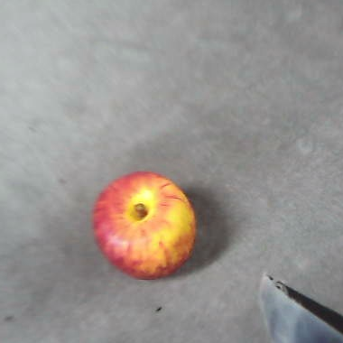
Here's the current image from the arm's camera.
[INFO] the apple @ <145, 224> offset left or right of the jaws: 0.4 in right
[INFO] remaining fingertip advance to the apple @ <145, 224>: 4.7 in
